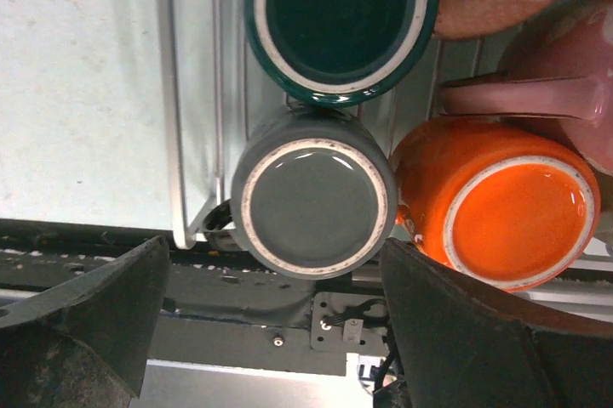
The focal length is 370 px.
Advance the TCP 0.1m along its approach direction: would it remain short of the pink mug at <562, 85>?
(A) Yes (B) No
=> (B) No
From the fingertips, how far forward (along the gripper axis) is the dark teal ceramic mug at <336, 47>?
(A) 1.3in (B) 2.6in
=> (B) 2.6in
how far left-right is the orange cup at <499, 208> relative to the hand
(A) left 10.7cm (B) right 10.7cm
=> (B) right 10.7cm
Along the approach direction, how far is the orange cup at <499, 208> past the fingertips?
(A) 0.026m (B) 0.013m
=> (A) 0.026m
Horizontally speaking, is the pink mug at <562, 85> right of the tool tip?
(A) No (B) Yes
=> (B) Yes
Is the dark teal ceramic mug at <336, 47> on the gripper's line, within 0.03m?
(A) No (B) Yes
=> (A) No
